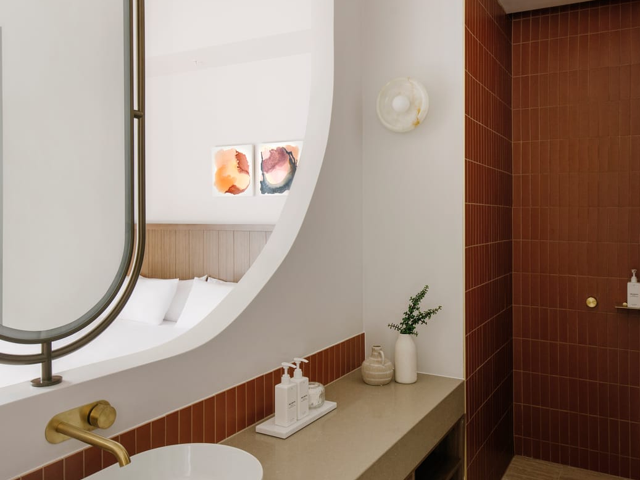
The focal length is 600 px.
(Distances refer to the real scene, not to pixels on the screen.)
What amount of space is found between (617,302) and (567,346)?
0.33 m

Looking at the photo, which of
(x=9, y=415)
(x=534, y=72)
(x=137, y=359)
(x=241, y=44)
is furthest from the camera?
(x=241, y=44)

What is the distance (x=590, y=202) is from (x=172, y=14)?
2.90 m

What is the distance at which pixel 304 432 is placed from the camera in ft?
6.30

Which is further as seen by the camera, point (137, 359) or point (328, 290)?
point (328, 290)

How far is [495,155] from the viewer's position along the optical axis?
2.78m

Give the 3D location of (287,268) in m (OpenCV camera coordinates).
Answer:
(-0.11, 0.09, 2.07)

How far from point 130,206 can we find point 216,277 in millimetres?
2285

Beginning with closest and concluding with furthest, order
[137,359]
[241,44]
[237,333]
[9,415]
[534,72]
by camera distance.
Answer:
[9,415] < [137,359] < [237,333] < [534,72] < [241,44]

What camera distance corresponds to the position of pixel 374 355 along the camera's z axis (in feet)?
7.90

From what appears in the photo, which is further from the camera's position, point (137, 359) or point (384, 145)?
point (384, 145)

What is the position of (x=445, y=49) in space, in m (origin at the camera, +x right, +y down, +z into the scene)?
(0.50, -0.76, 2.34)

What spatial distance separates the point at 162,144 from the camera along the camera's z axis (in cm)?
429

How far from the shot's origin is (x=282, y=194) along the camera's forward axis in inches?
147

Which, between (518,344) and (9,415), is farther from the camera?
(518,344)

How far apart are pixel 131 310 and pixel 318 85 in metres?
2.16

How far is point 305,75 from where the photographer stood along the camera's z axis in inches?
144

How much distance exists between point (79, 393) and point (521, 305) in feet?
7.77

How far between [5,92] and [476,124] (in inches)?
69.1

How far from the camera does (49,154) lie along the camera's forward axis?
4.74 feet

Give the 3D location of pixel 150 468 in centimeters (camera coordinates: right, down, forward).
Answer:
(-40, 53, 145)

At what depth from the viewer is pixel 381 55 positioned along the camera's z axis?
8.13 ft

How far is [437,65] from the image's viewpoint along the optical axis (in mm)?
2355
